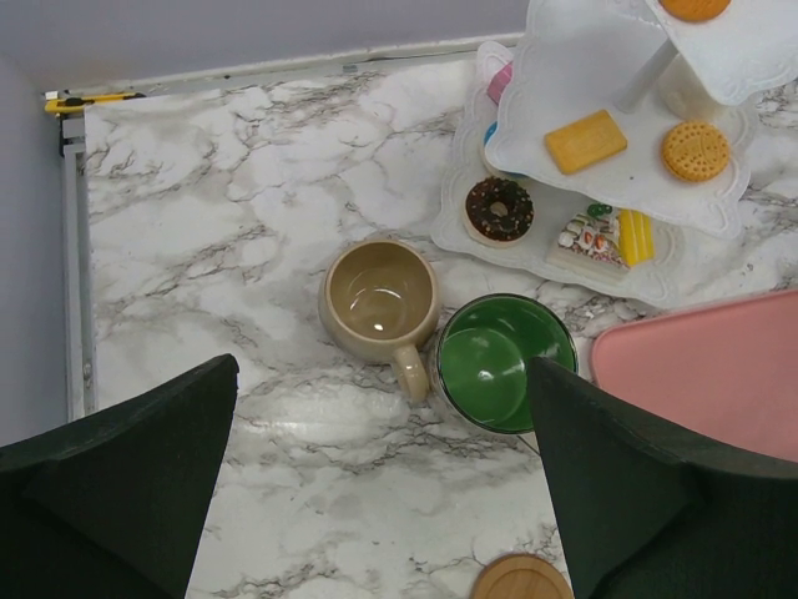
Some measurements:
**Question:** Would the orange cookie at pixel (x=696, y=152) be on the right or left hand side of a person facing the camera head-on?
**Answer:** left

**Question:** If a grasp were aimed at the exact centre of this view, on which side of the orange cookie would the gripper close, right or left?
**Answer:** left

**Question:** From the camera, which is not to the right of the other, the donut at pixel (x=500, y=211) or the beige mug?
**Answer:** the beige mug

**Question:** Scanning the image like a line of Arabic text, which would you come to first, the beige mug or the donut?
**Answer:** the donut

